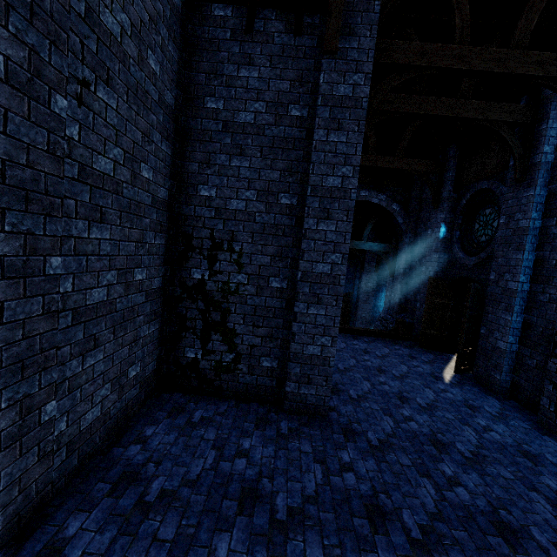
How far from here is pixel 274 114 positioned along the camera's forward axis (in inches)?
196

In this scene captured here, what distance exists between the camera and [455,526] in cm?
323

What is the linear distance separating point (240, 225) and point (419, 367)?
6.83 meters

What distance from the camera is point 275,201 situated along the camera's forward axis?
5117mm

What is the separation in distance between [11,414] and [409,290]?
1360 cm

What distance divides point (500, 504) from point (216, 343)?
188 inches

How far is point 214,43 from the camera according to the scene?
493 centimetres

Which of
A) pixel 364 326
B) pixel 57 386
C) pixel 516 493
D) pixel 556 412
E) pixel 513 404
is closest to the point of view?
pixel 57 386

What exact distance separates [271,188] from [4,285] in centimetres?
391

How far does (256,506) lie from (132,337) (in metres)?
2.86

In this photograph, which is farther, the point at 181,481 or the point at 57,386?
the point at 181,481

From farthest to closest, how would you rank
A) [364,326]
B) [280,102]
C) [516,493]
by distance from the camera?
[364,326], [280,102], [516,493]

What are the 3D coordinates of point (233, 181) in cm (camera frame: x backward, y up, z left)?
(-512, 178, 82)

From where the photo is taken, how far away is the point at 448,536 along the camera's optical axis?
3096mm

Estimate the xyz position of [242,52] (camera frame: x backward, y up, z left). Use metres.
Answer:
(-4.92, 3.99, 0.64)

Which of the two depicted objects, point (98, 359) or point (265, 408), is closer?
point (98, 359)

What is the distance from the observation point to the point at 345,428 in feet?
16.0

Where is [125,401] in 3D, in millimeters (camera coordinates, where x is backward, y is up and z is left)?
(-4316, -1909, 2367)

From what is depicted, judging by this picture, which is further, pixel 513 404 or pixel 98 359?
pixel 513 404

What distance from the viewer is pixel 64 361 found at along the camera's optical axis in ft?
9.84

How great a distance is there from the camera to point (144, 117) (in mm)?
3971

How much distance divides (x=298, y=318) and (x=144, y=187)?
326cm

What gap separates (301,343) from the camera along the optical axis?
503cm
